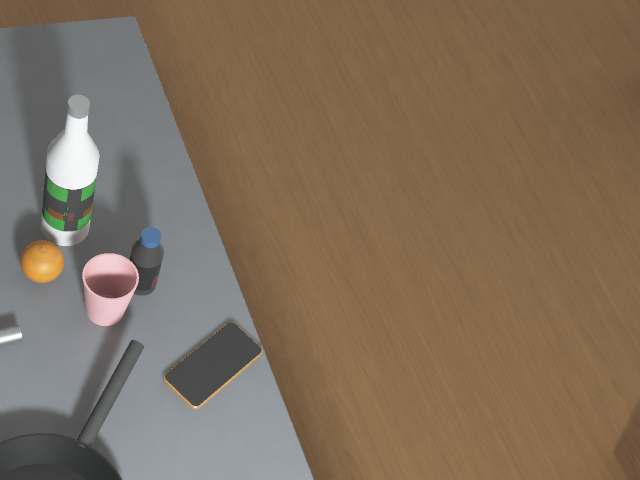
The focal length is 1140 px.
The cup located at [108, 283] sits 1.7 metres from the camera.
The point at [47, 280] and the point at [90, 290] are 0.1 metres apart.
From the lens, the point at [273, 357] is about 2.8 metres away.
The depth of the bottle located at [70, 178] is 1.7 metres.
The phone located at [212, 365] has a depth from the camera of 1.7 metres.
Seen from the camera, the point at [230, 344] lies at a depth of 1.8 metres.
